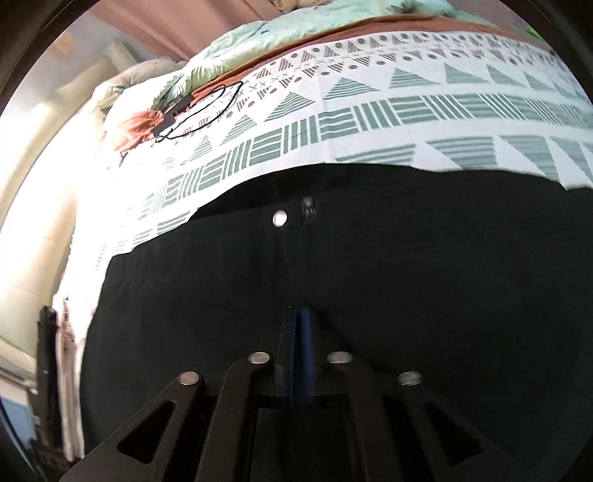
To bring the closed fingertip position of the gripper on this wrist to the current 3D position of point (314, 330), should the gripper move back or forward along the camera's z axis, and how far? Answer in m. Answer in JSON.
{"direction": "back", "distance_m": 0.041}

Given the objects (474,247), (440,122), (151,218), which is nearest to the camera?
(474,247)

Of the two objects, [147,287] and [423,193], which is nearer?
[423,193]

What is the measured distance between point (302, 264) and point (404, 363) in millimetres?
68

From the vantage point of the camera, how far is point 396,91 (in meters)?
0.187

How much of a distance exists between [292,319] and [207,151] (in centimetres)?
28.0

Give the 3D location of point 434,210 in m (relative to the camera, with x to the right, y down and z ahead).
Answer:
(0.070, -0.024, 0.102)

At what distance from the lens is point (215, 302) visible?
0.121 metres

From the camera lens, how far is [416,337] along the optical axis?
85 mm

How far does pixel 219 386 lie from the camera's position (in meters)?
0.063

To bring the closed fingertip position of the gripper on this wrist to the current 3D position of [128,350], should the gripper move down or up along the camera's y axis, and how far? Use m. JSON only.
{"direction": "down", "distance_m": 0.036}

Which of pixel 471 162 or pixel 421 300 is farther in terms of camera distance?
pixel 471 162

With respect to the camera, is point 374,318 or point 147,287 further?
point 147,287

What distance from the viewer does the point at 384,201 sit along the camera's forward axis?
114 mm

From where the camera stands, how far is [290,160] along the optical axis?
0.192 m

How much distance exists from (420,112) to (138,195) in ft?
1.504

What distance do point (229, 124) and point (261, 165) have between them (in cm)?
15.8

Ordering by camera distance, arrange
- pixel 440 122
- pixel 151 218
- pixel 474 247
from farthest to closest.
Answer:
pixel 151 218
pixel 440 122
pixel 474 247

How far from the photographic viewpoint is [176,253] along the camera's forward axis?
14.6 cm

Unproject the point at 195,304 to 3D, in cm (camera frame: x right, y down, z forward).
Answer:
(-6.2, 2.9, 12.5)

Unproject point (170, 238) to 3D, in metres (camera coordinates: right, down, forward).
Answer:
(-0.098, -0.013, 0.155)

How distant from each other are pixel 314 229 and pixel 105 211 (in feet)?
2.001

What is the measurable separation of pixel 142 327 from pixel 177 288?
46 millimetres

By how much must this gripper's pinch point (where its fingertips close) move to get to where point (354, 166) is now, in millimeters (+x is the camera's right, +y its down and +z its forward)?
(33, -91, 1)

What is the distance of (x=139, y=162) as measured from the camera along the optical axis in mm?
437

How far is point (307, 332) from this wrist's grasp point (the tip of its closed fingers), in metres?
0.043

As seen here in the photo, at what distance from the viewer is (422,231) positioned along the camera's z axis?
10.1 centimetres
